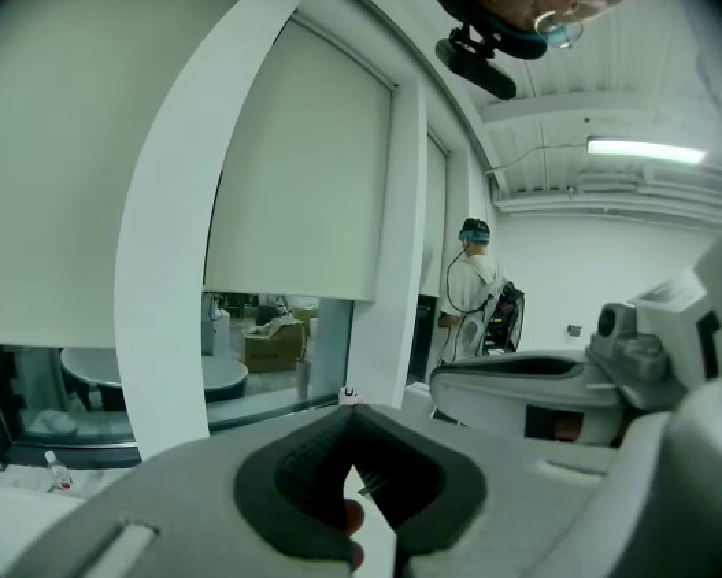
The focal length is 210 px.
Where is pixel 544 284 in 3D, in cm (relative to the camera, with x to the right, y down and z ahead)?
(255.3, -11.6, 236.4)

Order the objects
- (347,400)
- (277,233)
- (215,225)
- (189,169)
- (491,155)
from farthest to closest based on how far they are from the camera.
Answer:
(491,155), (347,400), (277,233), (215,225), (189,169)

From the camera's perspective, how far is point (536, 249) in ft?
8.07

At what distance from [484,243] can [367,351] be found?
1073 millimetres

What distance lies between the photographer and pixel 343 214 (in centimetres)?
91.1

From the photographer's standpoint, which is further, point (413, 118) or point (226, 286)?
point (413, 118)

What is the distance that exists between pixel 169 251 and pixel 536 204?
137.40 inches

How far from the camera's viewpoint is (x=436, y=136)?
1591 mm

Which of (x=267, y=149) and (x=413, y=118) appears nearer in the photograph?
(x=267, y=149)

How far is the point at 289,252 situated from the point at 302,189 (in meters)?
0.26

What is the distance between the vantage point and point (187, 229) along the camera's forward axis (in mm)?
390

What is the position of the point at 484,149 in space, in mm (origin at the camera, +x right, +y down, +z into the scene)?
(1253, -1443, 1760)

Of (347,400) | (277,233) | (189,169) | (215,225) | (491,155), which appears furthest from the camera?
(491,155)

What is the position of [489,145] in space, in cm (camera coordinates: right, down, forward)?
(127.7, -145.1, 168.6)

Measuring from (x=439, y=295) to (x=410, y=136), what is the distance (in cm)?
121.5

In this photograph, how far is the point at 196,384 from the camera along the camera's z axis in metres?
0.41

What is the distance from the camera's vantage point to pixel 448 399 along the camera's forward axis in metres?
0.11

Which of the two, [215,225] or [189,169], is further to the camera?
[215,225]

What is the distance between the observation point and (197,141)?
374 millimetres

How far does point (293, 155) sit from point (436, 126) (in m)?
1.48

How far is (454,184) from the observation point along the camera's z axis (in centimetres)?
174.2

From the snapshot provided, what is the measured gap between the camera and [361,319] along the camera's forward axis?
45.00 inches

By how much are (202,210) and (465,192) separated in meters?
1.94
